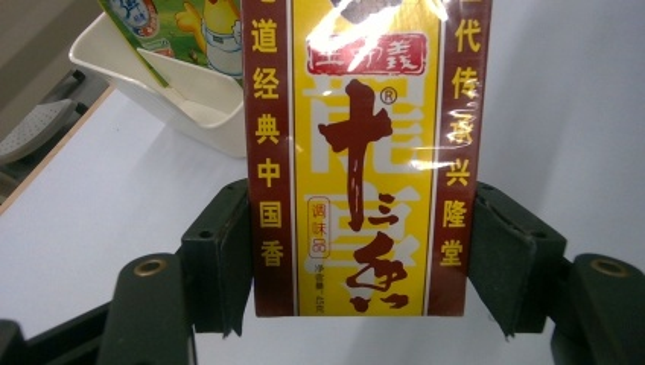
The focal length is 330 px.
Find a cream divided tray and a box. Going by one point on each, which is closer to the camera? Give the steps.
Cream divided tray: pixel (198, 104), depth ~ 29.7 cm
Box: pixel (365, 69), depth ~ 7.1 cm
Compare the depths: 7.1 < 29.7
Answer: box
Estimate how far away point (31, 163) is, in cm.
150.0
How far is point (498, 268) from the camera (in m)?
0.070
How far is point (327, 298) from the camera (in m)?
0.081
